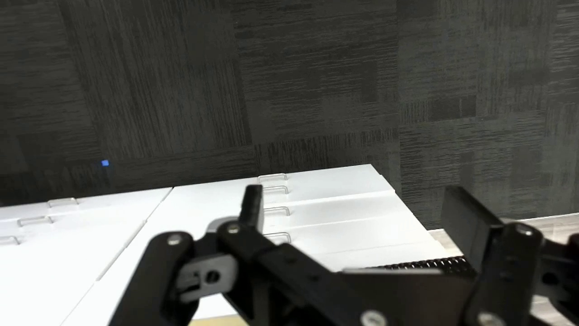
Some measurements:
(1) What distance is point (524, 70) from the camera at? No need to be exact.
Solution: around 1.3 metres
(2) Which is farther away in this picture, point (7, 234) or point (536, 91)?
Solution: point (536, 91)
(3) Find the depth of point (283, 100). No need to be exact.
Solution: around 1.3 metres
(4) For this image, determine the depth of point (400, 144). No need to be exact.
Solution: around 1.4 metres
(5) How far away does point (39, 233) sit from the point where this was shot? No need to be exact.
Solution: around 1.0 metres
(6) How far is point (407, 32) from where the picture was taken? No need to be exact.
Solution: around 1.3 metres
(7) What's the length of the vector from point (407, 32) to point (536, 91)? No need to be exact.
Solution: around 0.6 metres
